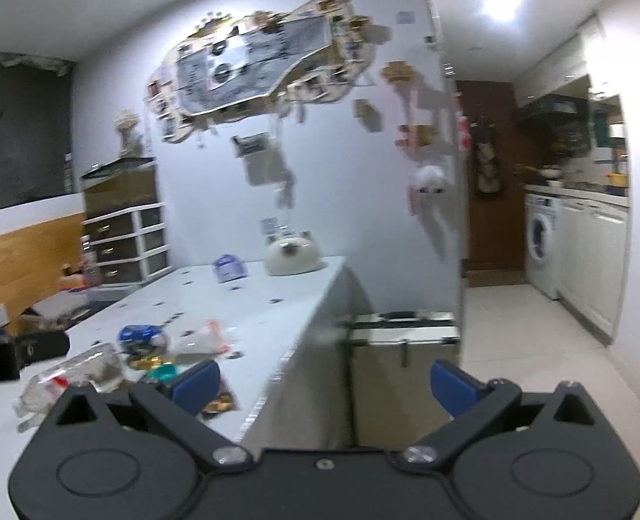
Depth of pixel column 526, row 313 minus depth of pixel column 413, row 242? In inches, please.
38.4 inches.
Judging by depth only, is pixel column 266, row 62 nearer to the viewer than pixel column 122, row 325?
No.
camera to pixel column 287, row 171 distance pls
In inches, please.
43.9 inches.
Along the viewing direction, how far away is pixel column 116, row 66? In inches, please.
45.4 inches.
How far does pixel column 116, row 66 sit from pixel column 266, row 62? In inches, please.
33.6 inches.
